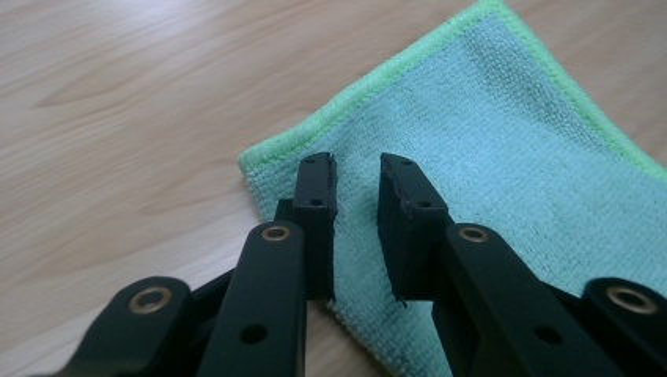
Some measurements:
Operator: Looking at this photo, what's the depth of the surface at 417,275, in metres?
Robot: 0.080 m
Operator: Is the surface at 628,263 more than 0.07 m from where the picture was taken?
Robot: yes
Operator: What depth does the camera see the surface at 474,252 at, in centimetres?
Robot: 6.7 cm
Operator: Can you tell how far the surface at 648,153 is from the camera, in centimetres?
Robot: 13.7 cm
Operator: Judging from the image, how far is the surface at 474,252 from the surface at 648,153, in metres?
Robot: 0.124 m
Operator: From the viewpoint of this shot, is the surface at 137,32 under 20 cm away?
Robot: yes
